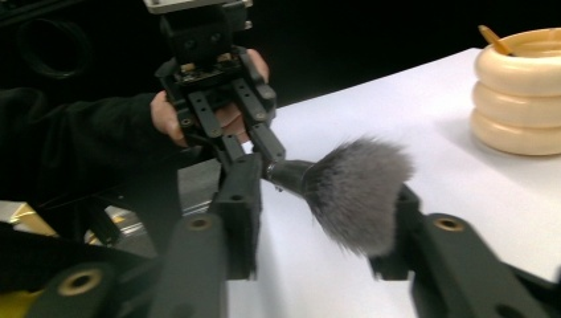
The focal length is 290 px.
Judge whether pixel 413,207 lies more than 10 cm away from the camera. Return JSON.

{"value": false}

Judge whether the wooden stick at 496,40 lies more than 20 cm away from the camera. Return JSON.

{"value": true}

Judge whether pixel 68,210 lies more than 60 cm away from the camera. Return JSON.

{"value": true}

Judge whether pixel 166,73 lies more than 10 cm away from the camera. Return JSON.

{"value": true}

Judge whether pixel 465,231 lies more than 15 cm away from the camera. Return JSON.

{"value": false}

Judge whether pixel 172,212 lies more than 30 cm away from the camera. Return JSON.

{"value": true}

